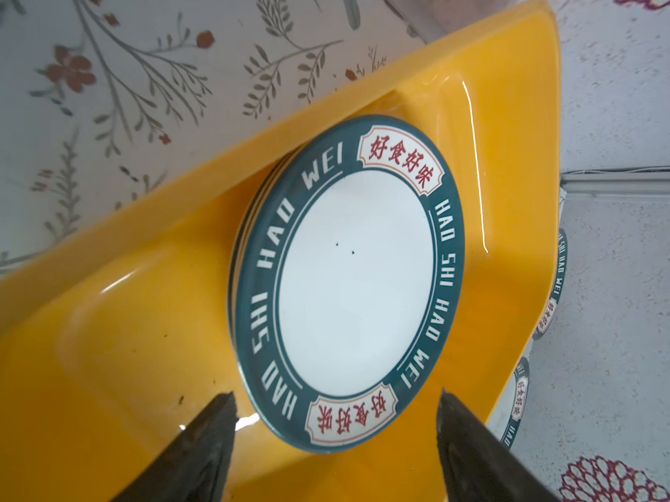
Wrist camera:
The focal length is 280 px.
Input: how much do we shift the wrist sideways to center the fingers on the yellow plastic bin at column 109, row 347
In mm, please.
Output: Left 94 millimetres
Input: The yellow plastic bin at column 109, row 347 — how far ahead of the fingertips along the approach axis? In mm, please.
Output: Around 28 millimetres
